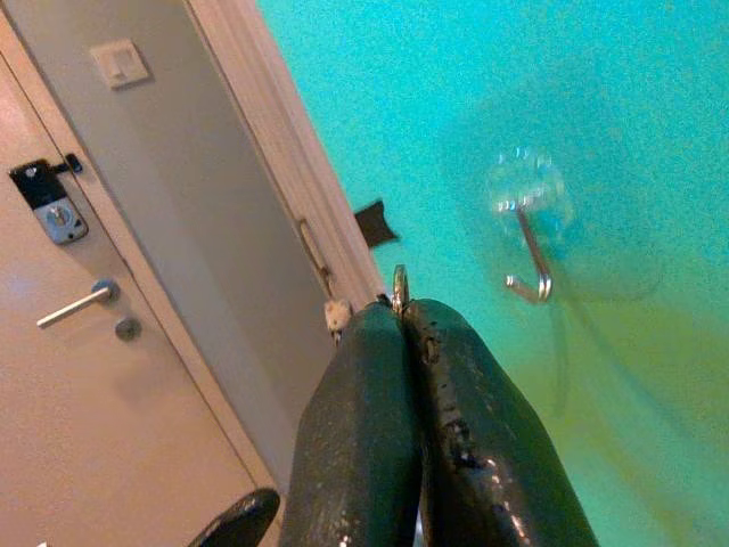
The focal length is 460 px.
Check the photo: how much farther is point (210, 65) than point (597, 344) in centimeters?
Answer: Approximately 69 cm.
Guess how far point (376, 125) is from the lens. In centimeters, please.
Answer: Approximately 16 cm.
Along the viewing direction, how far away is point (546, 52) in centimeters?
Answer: Approximately 10 cm.
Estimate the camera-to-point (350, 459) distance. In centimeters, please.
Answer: Approximately 6 cm.
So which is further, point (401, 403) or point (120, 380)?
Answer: Point (120, 380).
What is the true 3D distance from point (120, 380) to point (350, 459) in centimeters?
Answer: Approximately 92 cm.
